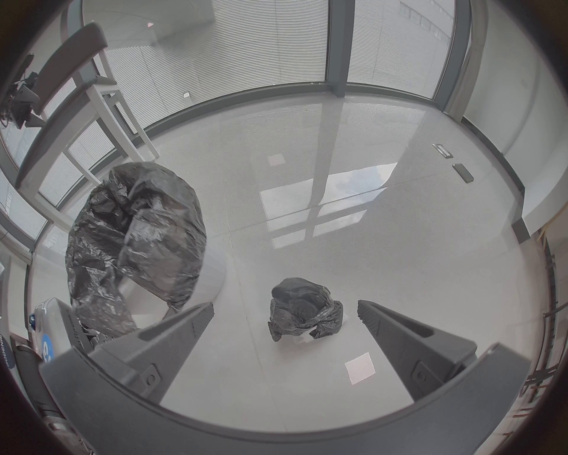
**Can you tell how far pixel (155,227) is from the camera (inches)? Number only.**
4.5

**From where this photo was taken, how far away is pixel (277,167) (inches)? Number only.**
19.1

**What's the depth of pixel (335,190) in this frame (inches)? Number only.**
16.8

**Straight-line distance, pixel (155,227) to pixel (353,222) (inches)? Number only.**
15.5

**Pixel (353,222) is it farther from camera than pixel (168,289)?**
Yes

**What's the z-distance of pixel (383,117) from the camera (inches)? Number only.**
26.7

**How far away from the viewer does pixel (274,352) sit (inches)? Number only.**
9.9

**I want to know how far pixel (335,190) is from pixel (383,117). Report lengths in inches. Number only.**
29.1

